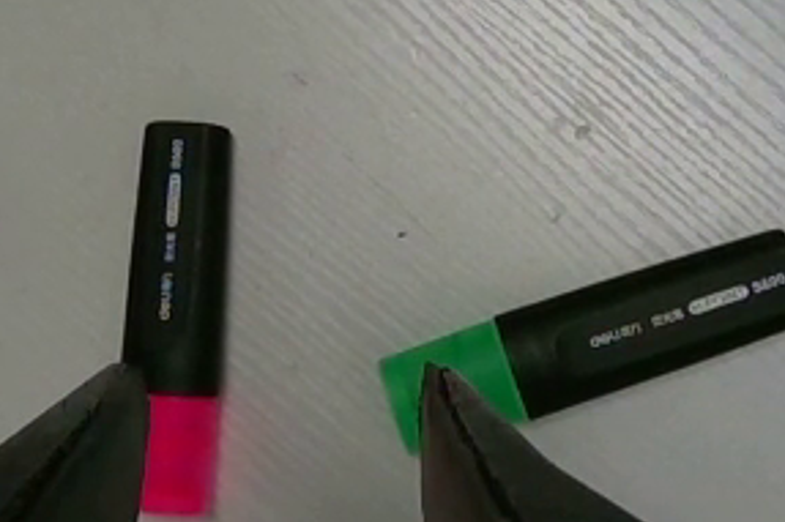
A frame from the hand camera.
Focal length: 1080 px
- How wide is the magenta marker at (x=176, y=307), so I know how far to open the claw? Use a full sentence.
- Width-wise, the magenta marker at (x=176, y=307) comes in at 26 mm.
- Say the depth of the magenta marker at (x=176, y=307). Use a full sentence.
- The magenta marker at (x=176, y=307) appears at a camera distance of 283 mm.
